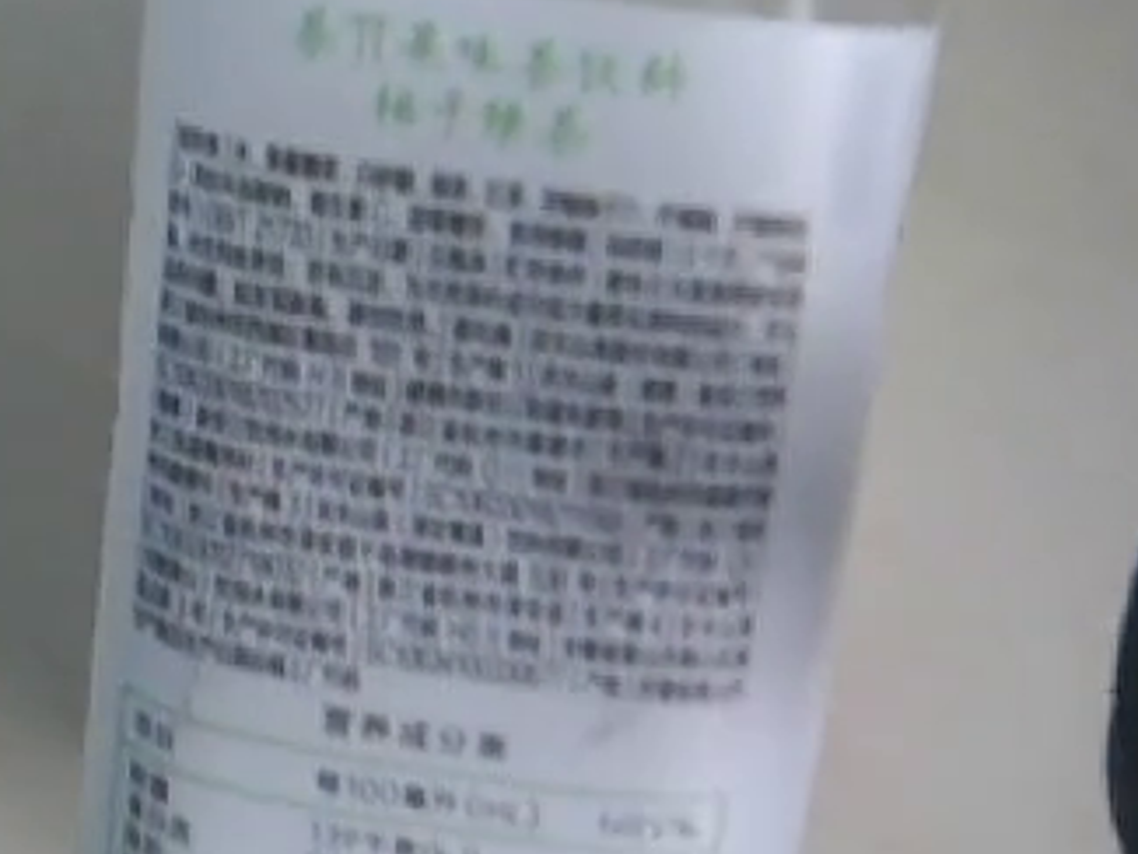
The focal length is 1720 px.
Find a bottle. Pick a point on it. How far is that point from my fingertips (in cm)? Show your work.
Where the fingertips would meet: pixel (498, 638), depth ≈ 12.0 cm
Bottle: pixel (576, 281), depth ≈ 11.2 cm
Forward = object depth - fingertip depth = 11.2 - 12.0 = -0.8 cm
Right of the fingertips ≈ 0.5 cm
Down from the fingertips ≈ -2.5 cm
Total distance = √(forward² + right² + down²) = √((-0.8)² + 0.5² + (-2.5)²) = 2.7 cm
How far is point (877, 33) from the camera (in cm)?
11.3
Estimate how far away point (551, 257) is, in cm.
11.1
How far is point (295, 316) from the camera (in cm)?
11.4
